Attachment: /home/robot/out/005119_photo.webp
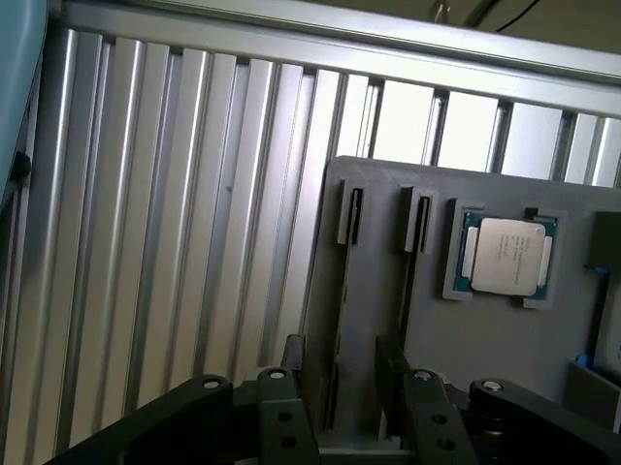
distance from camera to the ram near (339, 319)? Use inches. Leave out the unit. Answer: 8.7
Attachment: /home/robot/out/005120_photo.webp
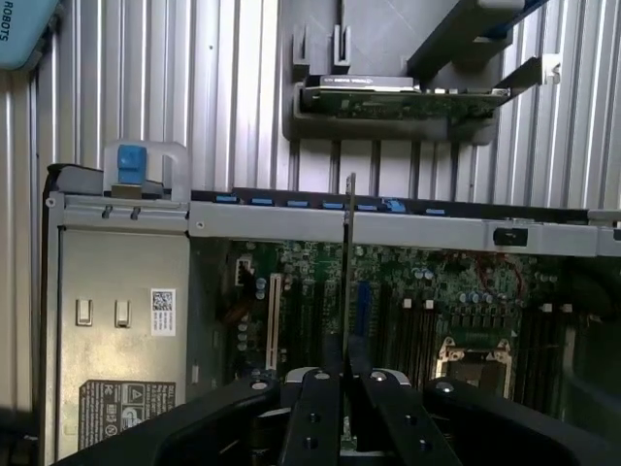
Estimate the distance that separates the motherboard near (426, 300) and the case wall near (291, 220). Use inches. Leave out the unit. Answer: 7.9
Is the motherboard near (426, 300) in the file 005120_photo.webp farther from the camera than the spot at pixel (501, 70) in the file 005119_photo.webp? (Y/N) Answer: Y
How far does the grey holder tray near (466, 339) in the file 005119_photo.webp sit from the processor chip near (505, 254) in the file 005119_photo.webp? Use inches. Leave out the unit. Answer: 2.2
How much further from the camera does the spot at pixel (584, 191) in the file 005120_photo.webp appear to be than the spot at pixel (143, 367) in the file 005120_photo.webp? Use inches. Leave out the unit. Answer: 7.3
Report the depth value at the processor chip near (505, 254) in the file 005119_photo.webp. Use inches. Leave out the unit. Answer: 8.4
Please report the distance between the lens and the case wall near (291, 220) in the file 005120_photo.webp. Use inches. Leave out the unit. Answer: 7.9
